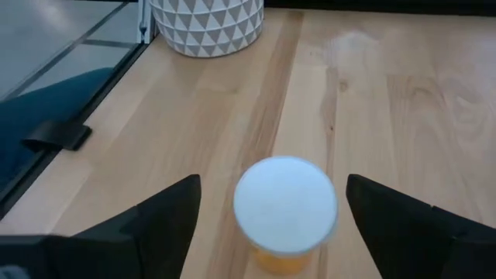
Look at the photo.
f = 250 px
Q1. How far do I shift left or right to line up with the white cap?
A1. 5 mm right

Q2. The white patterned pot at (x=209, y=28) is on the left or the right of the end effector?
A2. left

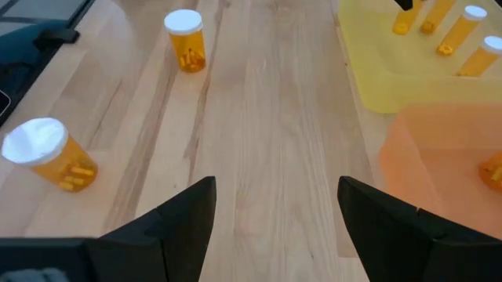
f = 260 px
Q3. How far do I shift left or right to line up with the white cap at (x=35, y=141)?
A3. 186 mm left

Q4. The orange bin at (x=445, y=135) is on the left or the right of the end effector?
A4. right

